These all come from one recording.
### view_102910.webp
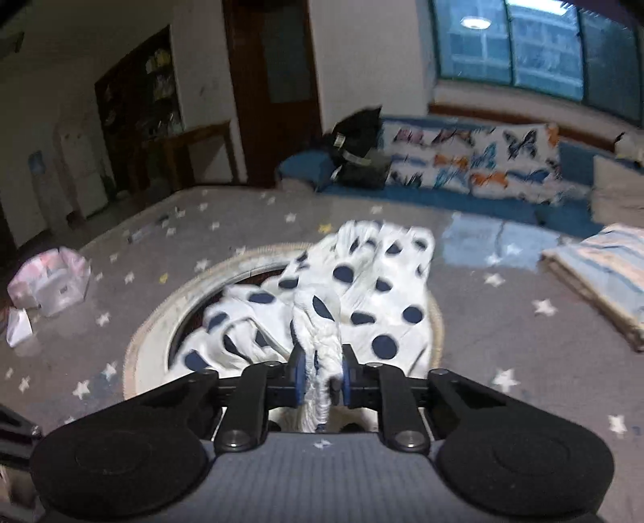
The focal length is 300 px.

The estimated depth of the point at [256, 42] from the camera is 215 centimeters.
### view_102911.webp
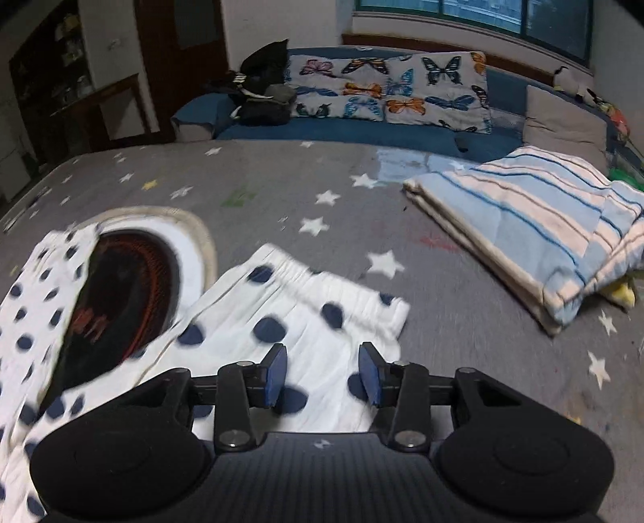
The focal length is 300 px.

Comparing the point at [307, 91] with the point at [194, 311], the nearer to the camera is the point at [194, 311].
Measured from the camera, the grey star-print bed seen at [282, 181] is 31 centimeters away.
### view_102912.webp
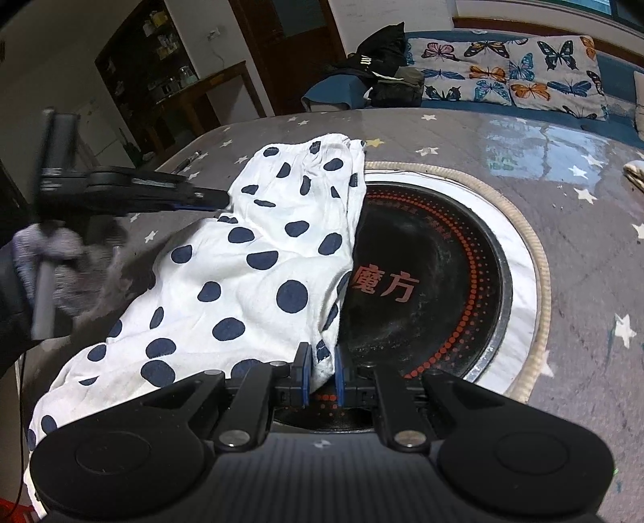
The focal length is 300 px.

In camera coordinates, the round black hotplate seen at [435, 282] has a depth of 19 centimeters.
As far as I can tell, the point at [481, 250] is 19 centimeters from the camera.
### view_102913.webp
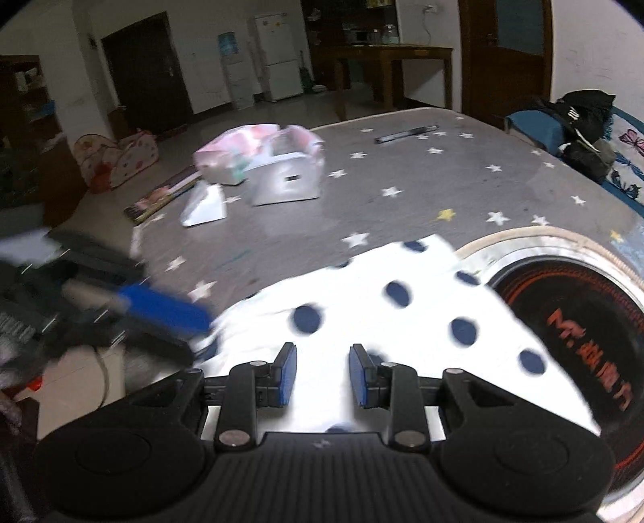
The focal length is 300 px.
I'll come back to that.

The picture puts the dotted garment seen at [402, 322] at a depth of 16 centimeters.
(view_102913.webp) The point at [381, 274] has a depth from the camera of 21 centimeters.
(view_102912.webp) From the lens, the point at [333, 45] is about 176 centimeters away.
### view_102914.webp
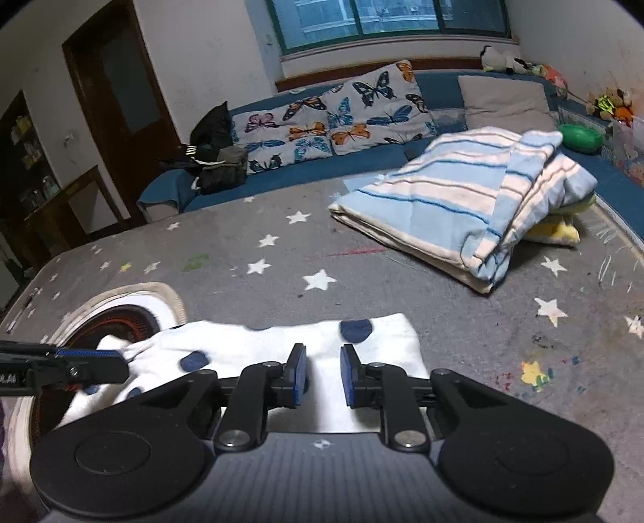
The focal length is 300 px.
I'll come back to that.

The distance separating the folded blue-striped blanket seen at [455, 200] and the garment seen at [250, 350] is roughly 20 centimeters.
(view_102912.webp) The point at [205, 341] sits 17 centimeters from the camera.
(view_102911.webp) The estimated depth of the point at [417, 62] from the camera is 126 centimeters.
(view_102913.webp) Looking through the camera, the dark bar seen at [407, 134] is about 49 centimeters away.
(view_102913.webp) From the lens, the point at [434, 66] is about 223 centimeters away.
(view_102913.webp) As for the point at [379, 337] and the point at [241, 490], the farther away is the point at [379, 337].
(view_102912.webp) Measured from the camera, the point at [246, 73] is 229 centimeters away.
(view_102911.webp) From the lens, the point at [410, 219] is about 26 centimeters away.
